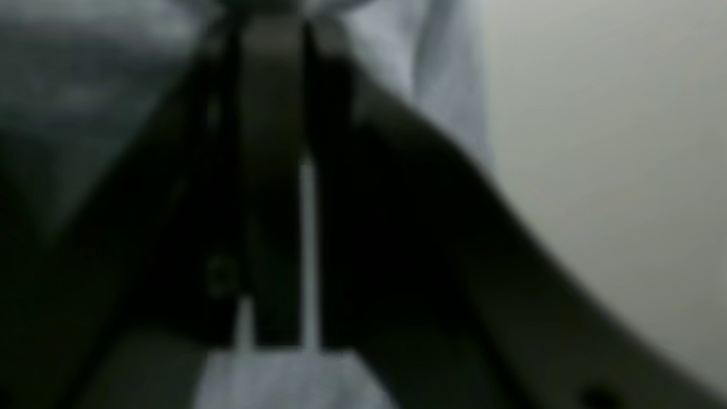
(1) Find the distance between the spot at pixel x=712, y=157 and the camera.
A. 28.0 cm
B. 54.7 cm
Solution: A.
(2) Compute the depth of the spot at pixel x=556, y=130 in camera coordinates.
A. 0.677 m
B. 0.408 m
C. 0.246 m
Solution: C.
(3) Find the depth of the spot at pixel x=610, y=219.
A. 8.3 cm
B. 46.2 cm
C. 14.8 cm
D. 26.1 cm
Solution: D.
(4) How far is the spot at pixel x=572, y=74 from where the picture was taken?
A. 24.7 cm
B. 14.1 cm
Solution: A.
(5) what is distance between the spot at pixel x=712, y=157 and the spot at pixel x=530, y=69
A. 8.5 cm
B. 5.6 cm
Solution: A.
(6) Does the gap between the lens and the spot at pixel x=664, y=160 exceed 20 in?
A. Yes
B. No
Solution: B.
